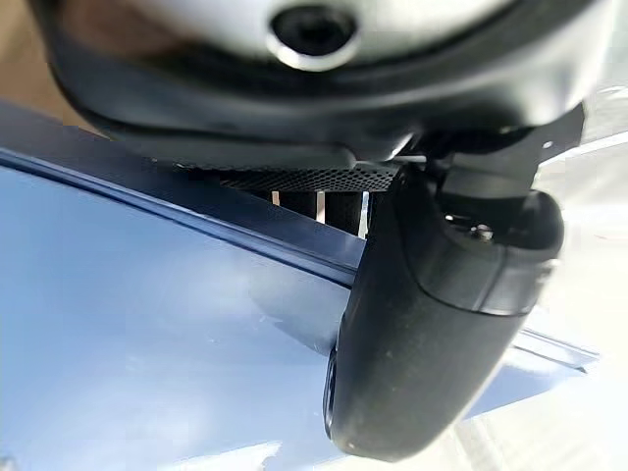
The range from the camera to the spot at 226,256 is ninety-eight millimetres.
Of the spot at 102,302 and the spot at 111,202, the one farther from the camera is the spot at 102,302.
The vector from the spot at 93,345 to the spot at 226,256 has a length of seventy-five millimetres.
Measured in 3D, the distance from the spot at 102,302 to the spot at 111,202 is forty-three millimetres.
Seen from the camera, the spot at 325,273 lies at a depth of one hundred millimetres.
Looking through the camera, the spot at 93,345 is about one hundred twenty-one millimetres away.
